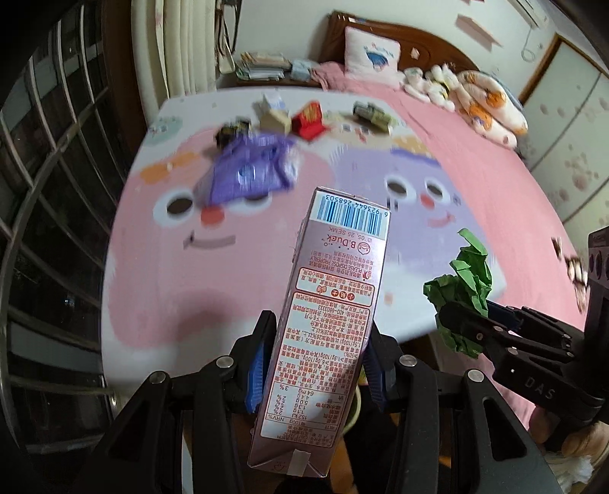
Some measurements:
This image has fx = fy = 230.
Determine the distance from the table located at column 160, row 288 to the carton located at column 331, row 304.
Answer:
0.230 m.
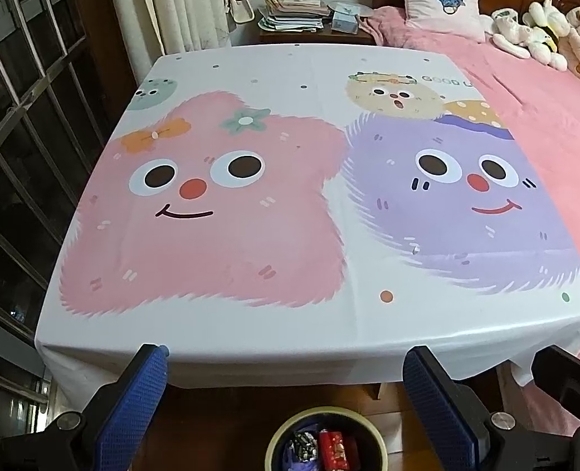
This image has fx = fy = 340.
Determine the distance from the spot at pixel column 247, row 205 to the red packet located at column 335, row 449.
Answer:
0.531 m.
